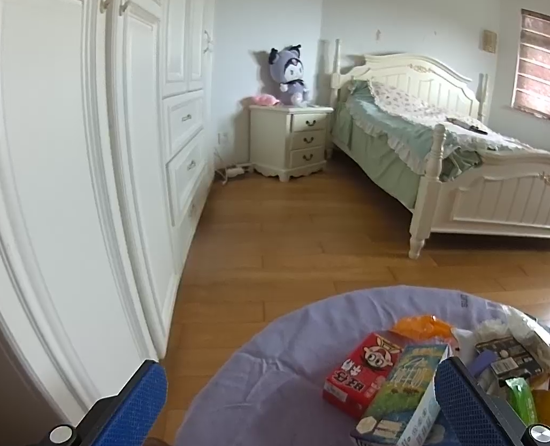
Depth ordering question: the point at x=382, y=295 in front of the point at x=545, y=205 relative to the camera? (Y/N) Y
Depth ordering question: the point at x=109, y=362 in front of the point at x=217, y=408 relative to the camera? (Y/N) N
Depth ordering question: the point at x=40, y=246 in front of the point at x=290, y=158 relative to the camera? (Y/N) Y
